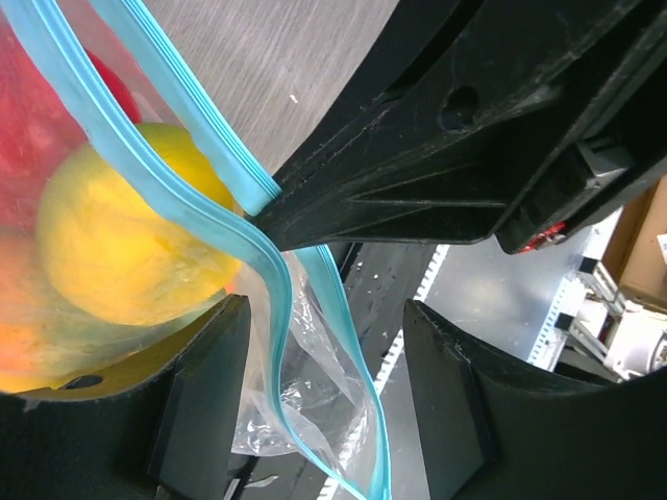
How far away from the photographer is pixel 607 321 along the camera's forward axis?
1004 mm

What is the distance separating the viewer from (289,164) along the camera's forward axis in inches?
4.77

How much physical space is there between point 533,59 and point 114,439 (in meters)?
0.088

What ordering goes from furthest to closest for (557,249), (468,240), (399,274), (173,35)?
(557,249), (399,274), (173,35), (468,240)

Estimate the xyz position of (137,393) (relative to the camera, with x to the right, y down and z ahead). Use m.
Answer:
(-0.030, 0.022, 0.062)

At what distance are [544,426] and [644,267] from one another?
1239 millimetres

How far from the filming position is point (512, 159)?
4.12 inches

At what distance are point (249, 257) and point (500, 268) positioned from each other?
528 mm

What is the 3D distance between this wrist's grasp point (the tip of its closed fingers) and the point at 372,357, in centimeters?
32.8

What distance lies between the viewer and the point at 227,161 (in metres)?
0.116

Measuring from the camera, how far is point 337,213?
0.120 m

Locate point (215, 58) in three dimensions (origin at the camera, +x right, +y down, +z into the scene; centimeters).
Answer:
(-8.5, -13.7, 28.8)

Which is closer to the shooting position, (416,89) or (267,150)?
(416,89)

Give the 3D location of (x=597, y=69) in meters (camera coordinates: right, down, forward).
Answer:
(0.047, -0.033, 0.072)

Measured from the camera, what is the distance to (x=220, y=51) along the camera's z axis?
11.38 inches

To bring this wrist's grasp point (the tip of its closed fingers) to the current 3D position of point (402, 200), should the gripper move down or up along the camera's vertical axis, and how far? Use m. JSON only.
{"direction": "up", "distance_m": 0.033}

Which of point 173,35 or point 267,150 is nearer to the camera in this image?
point 173,35

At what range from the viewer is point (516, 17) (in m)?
0.071

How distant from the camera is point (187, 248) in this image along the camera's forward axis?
144 mm

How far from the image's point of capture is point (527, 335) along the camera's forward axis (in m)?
0.696

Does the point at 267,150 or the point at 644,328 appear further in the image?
the point at 644,328

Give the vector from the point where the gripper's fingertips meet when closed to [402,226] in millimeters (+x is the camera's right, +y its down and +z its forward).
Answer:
(26, -27, -11)

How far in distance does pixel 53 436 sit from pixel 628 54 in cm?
9.9

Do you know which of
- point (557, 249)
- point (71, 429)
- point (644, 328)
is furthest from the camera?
point (644, 328)

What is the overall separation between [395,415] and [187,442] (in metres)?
0.476

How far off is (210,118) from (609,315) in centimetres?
112.1

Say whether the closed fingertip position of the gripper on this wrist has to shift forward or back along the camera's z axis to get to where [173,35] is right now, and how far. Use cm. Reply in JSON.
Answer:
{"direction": "forward", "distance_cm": 12.0}
